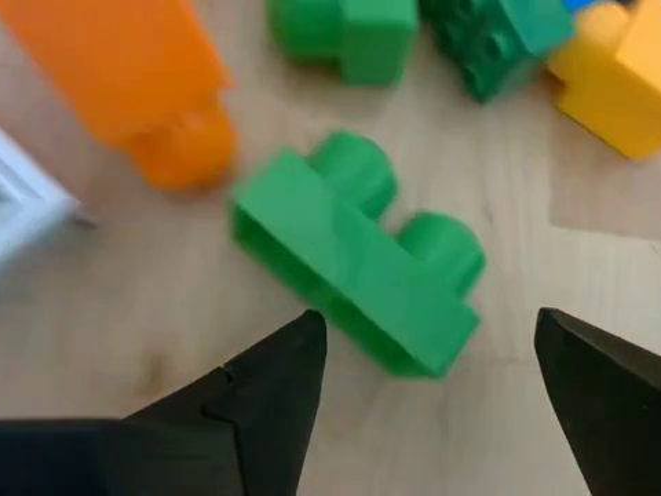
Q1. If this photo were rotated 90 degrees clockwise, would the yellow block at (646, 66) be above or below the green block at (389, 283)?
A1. below

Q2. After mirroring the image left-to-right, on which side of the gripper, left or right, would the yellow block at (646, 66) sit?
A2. left

